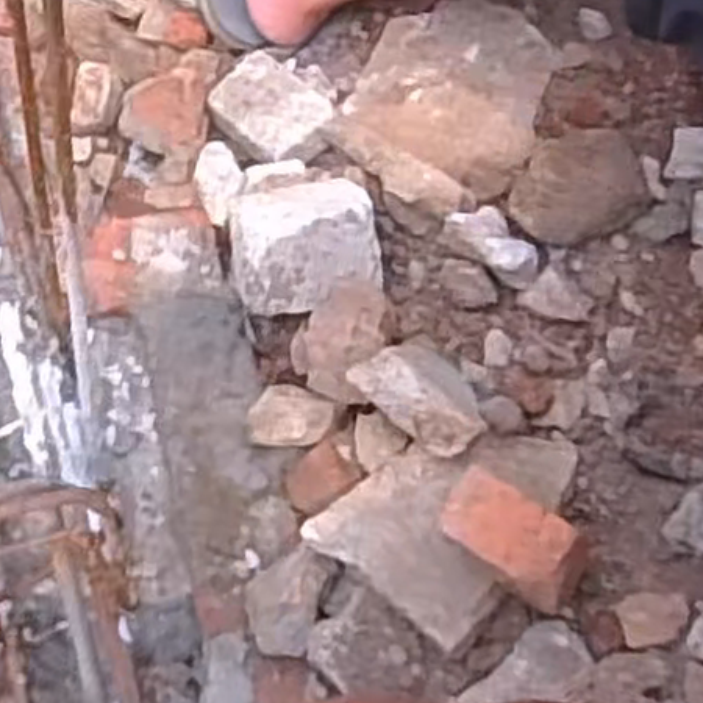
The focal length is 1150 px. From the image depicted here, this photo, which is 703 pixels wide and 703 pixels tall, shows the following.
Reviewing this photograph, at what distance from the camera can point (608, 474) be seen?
30.26 inches

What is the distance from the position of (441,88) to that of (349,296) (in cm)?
20.6

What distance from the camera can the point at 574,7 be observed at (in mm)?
893

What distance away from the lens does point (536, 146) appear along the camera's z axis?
87.6cm

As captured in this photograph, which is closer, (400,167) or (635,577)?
(635,577)

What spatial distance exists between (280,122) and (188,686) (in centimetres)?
42.5

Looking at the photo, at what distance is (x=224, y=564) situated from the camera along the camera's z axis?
0.793 m

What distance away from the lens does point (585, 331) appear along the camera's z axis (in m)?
0.809

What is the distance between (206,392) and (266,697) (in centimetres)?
21.2

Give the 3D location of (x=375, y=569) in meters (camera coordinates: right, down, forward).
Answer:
(0.015, 0.135, 0.739)

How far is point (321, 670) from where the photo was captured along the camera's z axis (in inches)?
29.33

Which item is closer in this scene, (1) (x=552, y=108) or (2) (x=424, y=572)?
(2) (x=424, y=572)

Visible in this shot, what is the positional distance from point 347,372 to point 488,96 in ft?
0.845

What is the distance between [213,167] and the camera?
34.31 inches

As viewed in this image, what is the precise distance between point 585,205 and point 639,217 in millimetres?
44

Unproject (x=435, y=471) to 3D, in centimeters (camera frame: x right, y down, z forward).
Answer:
(5.5, 7.7, 77.1)

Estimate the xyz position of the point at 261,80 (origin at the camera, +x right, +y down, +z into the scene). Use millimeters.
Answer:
(-74, -223, 927)

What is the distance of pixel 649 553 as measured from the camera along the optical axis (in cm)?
73.9

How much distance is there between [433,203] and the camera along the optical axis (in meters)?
0.860

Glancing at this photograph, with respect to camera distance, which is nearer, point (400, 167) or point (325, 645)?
point (325, 645)

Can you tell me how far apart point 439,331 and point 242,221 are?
0.163m
